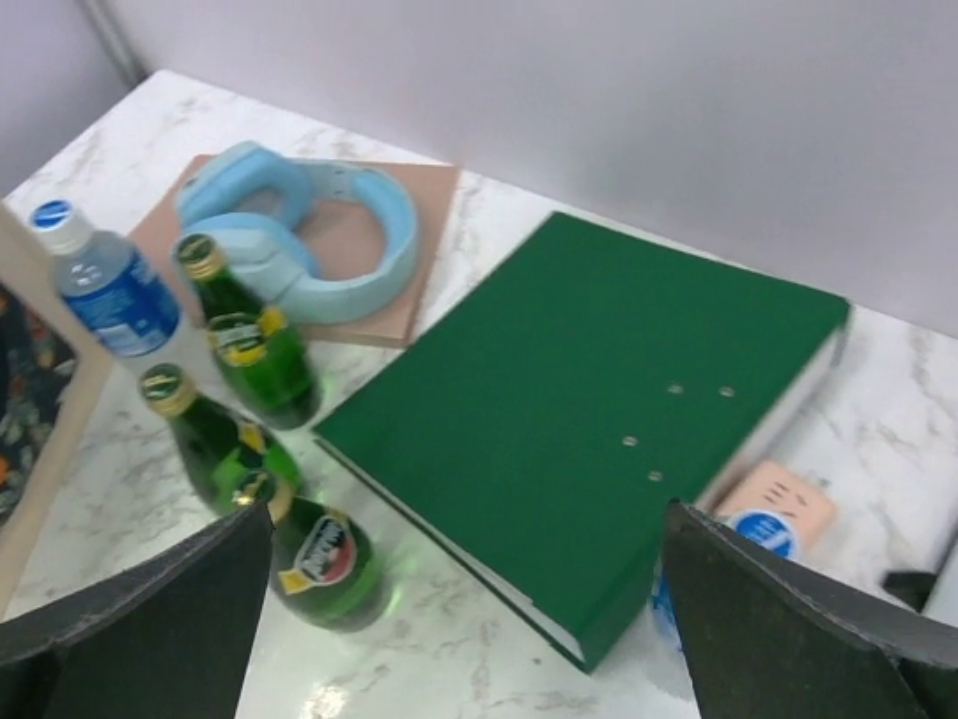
If you stood in front of the camera looking at it, would the green-capped bottle @ 257,349 be on your right?
a. yes
b. no
Answer: a
In a left-to-right mirrored copy of this picture, which half holds the green-capped bottle @ 257,349: right or left?
a. left
b. right
Answer: b
